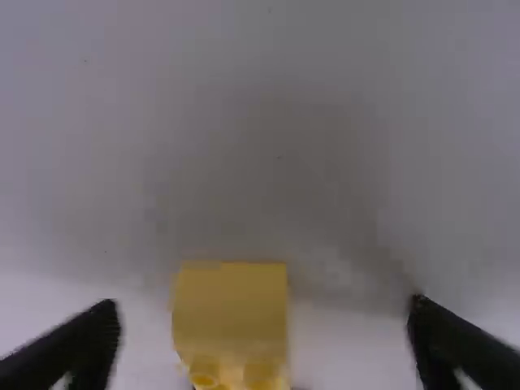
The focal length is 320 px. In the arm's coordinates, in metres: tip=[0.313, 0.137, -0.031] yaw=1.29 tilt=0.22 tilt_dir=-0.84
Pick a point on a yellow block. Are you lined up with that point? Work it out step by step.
Yellow block: at (232, 318)
Where the gripper would land: (263, 315)
Offset right in the picture ≈ -0.008 m
Offset up in the picture ≈ 0.006 m
Picture right, in the arm's axes = (cos(yaw), sin(yaw)) = (cos(1.29), sin(1.29)) = (0.277, 0.961)
Picture up, in the arm's axes = (-sin(yaw), cos(yaw)) = (-0.961, 0.277)
Move = offset right × picture right + offset up × picture up = -0.008 × (0.277, 0.961) + 0.006 × (-0.961, 0.277) = (-0.008, -0.006) m
Goal = tip + move = (0.313, 0.137) + (-0.008, -0.006) = (0.305, 0.131) m
Distance to move = √((-0.008)² + (-0.006)²) = 0.010 m
Lined up (within 0.02 m)? 0.010 < 0.02, so yes
